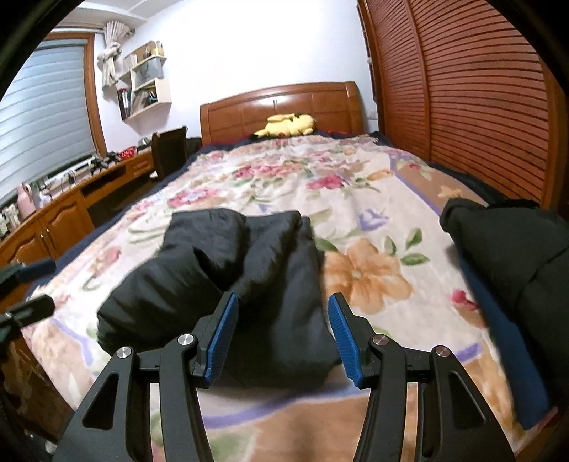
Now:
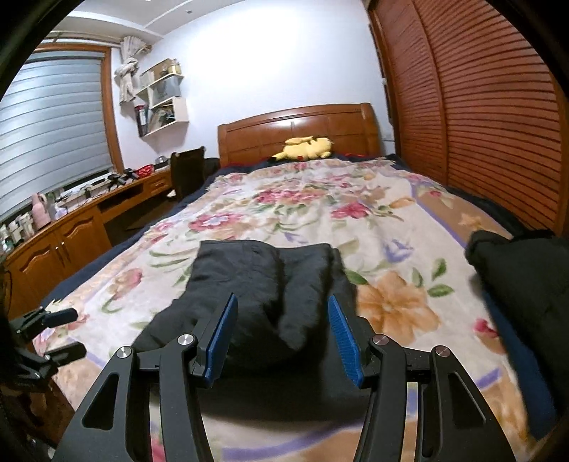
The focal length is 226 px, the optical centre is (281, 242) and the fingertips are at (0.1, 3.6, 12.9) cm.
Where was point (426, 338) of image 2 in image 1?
[398, 307]
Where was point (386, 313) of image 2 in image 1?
[355, 279]
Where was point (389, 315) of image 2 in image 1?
[358, 281]
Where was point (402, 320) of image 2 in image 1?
[371, 287]
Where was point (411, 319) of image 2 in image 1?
[381, 286]
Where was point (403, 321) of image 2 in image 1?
[372, 288]
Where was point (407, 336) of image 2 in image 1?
[376, 303]
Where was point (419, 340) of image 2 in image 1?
[389, 309]
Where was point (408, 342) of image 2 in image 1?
[377, 310]
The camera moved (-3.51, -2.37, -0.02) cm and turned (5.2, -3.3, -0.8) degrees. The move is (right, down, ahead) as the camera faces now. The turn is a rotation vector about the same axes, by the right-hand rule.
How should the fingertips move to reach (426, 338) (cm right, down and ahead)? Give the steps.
In image 1: (398, 307)
Lens distortion: too large to triangulate
Depth by eye ≈ 24.7 cm
Right of the camera ≈ 20.4 cm
Down from the camera ≈ 13.5 cm
Offset = (right, down, depth) − fingertips = (20.4, 13.5, 24.7) − (0.1, 3.6, 12.9) = (20.3, 9.9, 11.8) cm
Between the fingers? no
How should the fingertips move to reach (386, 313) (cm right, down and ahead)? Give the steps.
In image 1: (355, 279)
Lens distortion: too large to triangulate
Depth by eye ≈ 31.1 cm
Right of the camera ≈ 16.3 cm
Down from the camera ≈ 11.0 cm
Offset = (right, down, depth) − fingertips = (16.3, 11.0, 31.1) − (0.1, 3.6, 12.9) = (16.2, 7.4, 18.2) cm
Between the fingers? no
